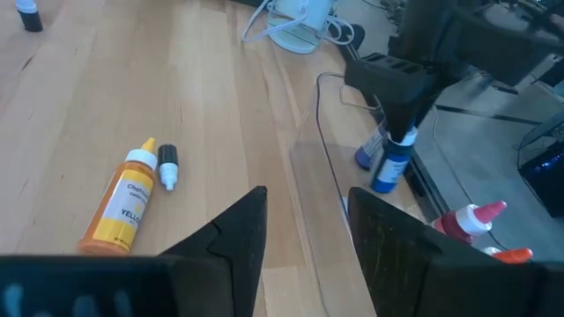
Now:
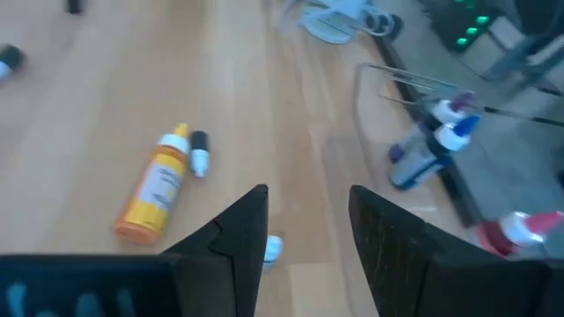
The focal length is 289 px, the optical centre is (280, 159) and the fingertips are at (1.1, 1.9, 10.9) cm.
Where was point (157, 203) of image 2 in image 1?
[125, 219]
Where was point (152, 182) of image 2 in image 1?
[120, 198]
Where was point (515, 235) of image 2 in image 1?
[468, 226]
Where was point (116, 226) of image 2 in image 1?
[82, 245]
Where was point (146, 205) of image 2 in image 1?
[113, 221]
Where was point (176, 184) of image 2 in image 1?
[145, 199]
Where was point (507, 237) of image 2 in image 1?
[461, 228]
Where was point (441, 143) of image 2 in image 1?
[401, 144]
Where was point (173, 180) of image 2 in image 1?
[141, 194]
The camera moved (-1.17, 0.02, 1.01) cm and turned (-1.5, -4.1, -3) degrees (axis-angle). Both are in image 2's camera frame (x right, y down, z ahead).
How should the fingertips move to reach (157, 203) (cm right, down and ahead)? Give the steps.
Same point in image 1: (125, 219)
Lens distortion: small
With the camera's turn undone = (125, 219) rotated by (1.5, 4.1, 3) degrees = (149, 202)
Disparity in x = 149 - 157 = -8 px, too small to triangulate
Depth ≈ 22.4 cm
Right of the camera = (x - centre x) · depth / focal length = (157 - 280) · 22.4 / 289 = -9.5 cm
Down from the camera = (y - centre y) · depth / focal length = (203 - 159) · 22.4 / 289 = 3.4 cm
Offset = (right, down, depth) - fingertips = (-9.5, 3.4, 22.4) - (1.1, 1.9, 10.9) = (-10.6, 1.5, 11.5) cm
Between the fingers? no
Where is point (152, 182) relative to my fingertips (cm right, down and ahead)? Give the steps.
Same point in image 1: (120, 198)
Lens distortion: small
With the camera's turn undone = (120, 198) rotated by (1.5, 4.1, 3) degrees = (145, 182)
Disparity in x = 145 - 152 = -7 px, too small to triangulate
Depth ≈ 22.9 cm
Right of the camera ≈ -10.3 cm
Down from the camera ≈ 1.8 cm
Offset = (right, down, depth) - fingertips = (-10.3, 1.8, 22.9) - (1.1, 1.9, 10.9) = (-11.4, -0.1, 12.0) cm
Between the fingers? no
